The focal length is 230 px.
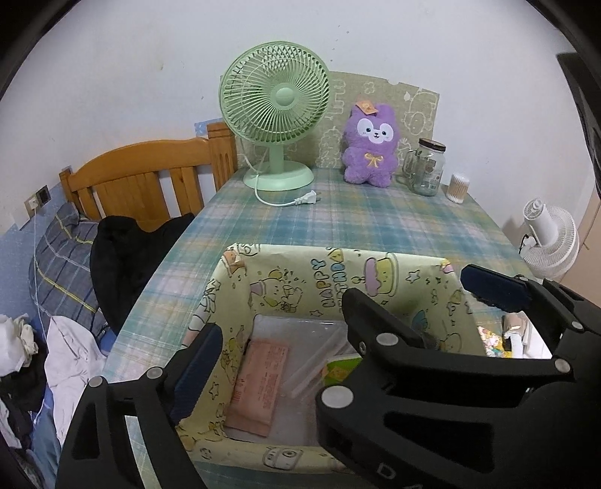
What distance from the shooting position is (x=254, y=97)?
31.3cm

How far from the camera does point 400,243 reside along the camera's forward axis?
1.165 ft

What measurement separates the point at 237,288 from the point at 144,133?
2.347 ft

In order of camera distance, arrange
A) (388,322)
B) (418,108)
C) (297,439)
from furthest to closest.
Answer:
1. (418,108)
2. (297,439)
3. (388,322)

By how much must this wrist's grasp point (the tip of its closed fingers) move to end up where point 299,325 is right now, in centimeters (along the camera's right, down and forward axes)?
(-0.4, 2.8, 9.6)

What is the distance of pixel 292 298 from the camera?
0.211 metres

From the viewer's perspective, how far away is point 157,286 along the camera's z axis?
0.271 metres

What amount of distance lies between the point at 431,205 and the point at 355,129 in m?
0.253

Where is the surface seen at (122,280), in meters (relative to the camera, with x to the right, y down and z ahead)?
(-0.535, 0.051, 0.531)

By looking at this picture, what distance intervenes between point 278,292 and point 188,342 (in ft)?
0.334

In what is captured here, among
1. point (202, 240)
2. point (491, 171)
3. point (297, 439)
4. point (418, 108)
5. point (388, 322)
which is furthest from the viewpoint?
point (491, 171)

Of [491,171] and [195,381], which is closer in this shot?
[195,381]

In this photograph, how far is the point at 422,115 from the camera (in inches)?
18.52

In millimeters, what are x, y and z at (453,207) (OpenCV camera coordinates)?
(376, -140, 480)

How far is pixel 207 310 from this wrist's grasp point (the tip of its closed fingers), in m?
0.063

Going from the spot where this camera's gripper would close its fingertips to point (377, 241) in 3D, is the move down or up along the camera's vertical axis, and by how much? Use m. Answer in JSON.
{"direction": "up", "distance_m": 0.069}

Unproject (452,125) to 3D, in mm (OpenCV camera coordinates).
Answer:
(425, -389, 468)

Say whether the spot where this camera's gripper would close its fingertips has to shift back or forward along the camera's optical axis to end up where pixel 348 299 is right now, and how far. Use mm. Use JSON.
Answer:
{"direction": "back", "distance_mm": 27}

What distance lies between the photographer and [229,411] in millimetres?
154

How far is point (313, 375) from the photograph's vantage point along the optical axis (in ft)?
0.627

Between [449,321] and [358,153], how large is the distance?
44.9cm

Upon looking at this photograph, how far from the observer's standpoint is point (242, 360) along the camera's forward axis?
19.3cm

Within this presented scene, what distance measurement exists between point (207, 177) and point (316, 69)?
463 millimetres

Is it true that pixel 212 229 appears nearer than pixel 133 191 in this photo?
Yes

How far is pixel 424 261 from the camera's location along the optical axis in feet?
0.585

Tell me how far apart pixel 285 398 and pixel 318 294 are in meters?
0.097

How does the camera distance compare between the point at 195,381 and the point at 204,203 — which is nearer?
the point at 195,381
